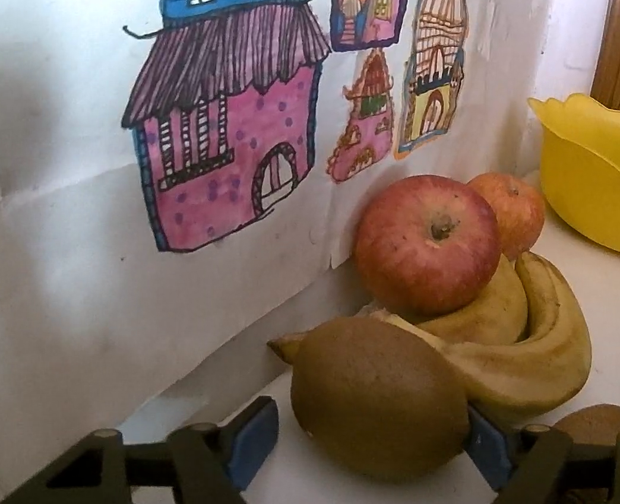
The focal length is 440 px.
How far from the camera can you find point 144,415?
5.33 inches

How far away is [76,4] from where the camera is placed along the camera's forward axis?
0.248ft

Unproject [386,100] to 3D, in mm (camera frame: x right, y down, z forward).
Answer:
(33, -69, 189)

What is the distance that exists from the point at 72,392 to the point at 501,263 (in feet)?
0.73

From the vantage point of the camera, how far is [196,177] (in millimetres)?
125

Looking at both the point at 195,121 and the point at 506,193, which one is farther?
the point at 506,193

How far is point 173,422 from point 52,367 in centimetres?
6.5

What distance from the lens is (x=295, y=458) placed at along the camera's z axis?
151 millimetres

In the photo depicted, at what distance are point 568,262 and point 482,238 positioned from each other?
17.0cm

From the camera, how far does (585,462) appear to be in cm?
7.4

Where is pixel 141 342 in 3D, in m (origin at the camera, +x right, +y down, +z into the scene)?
(-0.050, 0.025, 0.121)

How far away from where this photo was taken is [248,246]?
153 mm

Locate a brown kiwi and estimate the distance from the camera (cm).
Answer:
(377,398), 12.0 cm

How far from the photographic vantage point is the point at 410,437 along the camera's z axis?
4.63 inches

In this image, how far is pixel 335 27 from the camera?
0.14 metres

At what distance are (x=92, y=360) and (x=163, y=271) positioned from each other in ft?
0.11

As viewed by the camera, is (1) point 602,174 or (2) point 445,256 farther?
(1) point 602,174

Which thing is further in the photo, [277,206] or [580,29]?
[580,29]
